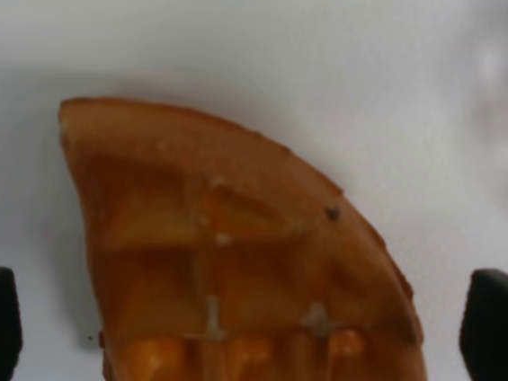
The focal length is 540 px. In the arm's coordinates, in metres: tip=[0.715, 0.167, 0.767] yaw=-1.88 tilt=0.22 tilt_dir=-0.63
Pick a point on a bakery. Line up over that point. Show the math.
Bakery: at (229, 256)
Where the gripper would land: (240, 301)
Gap right in the picture ≈ -0.004 m
Gap up in the picture ≈ 0.015 m
Picture right, in the arm's axes = (cos(yaw), sin(yaw)) = (cos(-1.88), sin(-1.88)) = (-0.304, -0.953)
Picture up, in the arm's axes = (-sin(yaw), cos(yaw)) = (0.953, -0.304)
Move = gap right × picture right + gap up × picture up = -0.004 × (-0.304, -0.953) + 0.015 × (0.953, -0.304) = (0.016, -0.001) m
Goal = tip + move = (0.715, 0.167) + (0.016, -0.001) = (0.731, 0.166) m
Distance to move = √(0.016² + (-0.001)²) = 0.016 m
Lined up to begin with (within 0.02 m)? 0.016 < 0.02, so yes
